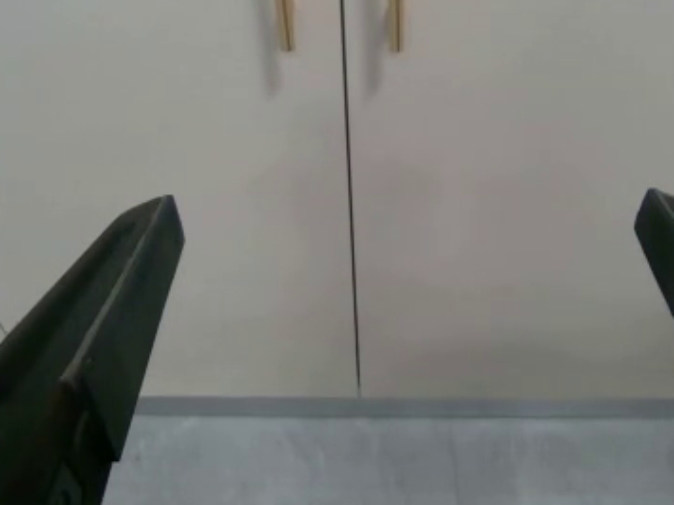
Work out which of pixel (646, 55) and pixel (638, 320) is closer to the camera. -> Pixel (646, 55)
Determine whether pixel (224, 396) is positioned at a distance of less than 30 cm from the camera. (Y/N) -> N
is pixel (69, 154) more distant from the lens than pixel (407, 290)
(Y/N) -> N
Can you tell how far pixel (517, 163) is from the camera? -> 51 cm
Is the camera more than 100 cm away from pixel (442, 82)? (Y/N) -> N
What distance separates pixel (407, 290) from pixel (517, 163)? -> 17 cm
